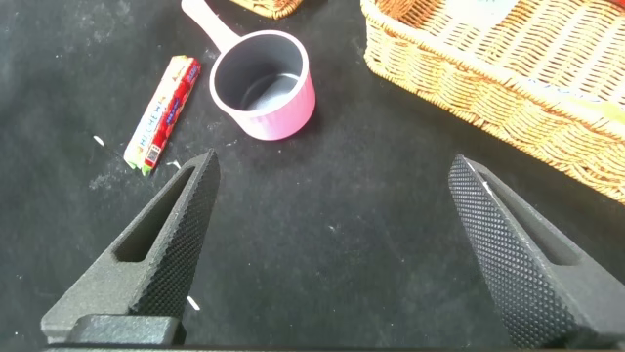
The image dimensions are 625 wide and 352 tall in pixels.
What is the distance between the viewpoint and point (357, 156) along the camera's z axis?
0.922ft

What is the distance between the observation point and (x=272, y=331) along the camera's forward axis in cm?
24.8

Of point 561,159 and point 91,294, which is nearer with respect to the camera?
point 91,294

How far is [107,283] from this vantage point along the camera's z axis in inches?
2.98

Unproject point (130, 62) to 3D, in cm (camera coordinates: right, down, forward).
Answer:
(-22.1, -14.4, 38.6)

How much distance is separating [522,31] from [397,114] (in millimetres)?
138

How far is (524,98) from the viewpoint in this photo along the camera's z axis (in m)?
0.205

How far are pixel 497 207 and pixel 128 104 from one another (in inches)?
15.34

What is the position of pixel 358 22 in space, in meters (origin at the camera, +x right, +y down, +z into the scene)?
(0.051, -0.164, 0.331)

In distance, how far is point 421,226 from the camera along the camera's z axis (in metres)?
0.250

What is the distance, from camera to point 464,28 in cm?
29.9

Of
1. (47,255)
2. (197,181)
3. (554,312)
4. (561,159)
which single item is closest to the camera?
(554,312)

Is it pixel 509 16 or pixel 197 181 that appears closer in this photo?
pixel 197 181

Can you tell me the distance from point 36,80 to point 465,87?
0.506 m

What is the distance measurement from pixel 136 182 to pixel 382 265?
255 millimetres

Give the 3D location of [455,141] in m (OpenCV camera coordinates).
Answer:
(0.123, -0.032, 0.267)

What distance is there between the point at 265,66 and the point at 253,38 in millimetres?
33

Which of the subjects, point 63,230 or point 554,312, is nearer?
point 554,312

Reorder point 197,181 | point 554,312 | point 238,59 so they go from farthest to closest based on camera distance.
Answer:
point 238,59 → point 197,181 → point 554,312

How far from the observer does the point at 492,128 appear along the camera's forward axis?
25.7cm

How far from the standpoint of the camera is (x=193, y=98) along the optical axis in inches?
13.58

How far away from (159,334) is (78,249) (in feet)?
1.046

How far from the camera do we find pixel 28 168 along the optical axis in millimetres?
359
